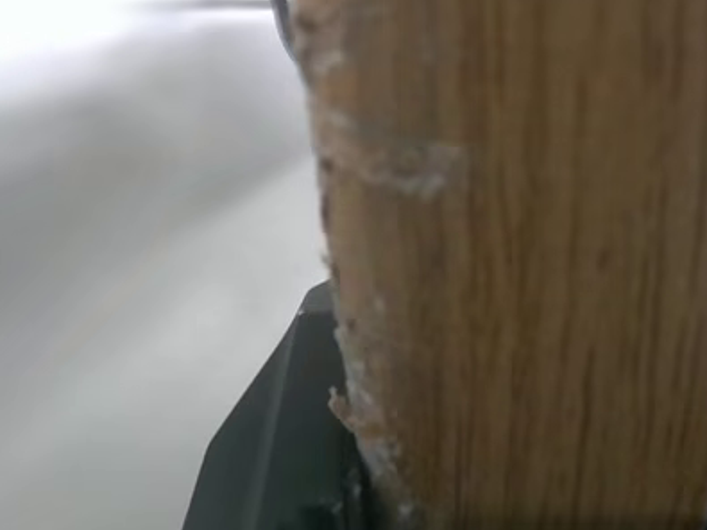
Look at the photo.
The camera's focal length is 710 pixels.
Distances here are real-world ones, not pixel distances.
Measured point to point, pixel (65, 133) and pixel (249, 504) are 6.9 inches apart.
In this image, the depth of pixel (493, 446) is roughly 2.3 inches.
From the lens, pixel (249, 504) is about 2.4 inches away.
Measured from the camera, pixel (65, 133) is 8.2 inches away.
